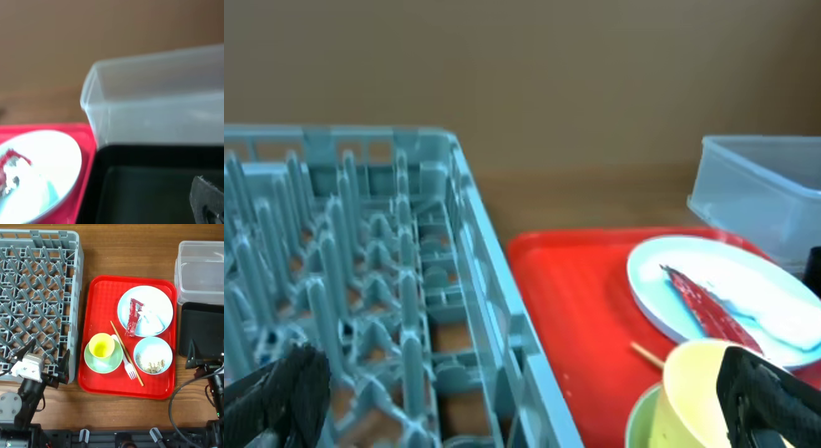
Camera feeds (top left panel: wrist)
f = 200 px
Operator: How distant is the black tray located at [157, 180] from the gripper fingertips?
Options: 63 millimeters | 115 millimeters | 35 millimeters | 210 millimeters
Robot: 210 millimeters
